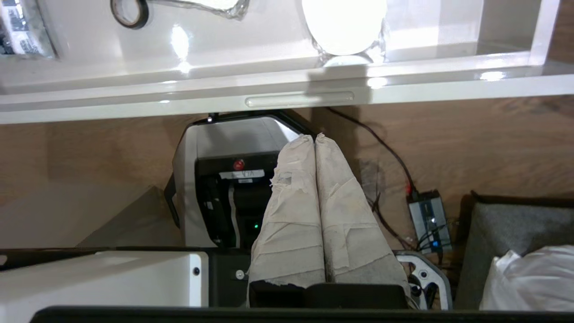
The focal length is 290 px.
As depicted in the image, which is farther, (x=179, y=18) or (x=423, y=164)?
(x=423, y=164)

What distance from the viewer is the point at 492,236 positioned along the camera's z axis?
693 mm

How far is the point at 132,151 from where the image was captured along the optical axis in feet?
3.771

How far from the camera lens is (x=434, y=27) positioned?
0.390 metres

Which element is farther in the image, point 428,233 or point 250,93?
point 428,233

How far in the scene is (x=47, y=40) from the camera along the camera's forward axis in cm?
54.2

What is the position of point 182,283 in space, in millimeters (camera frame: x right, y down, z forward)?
(-145, 164, 396)

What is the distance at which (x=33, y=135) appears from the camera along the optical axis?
4.165ft

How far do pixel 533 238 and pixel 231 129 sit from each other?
2.516ft

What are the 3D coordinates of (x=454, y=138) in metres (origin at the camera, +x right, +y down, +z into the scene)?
(0.507, -0.077, 0.879)

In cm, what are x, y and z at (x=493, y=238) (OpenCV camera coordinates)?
(49.0, 17.8, 68.5)

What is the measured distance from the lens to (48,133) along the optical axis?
1.241m

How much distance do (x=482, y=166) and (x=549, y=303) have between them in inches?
17.78

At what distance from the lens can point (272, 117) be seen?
28.37 inches

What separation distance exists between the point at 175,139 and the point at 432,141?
2.910 feet

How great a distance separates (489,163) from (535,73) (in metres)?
0.740

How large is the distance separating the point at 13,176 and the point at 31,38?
4.226ft

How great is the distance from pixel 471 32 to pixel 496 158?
651 mm

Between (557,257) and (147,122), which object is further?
(147,122)

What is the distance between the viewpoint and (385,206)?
1.028 meters

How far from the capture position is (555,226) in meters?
0.668

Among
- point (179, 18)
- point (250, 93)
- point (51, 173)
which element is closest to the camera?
point (250, 93)

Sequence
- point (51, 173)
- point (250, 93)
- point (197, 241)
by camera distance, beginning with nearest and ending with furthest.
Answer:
1. point (250, 93)
2. point (197, 241)
3. point (51, 173)
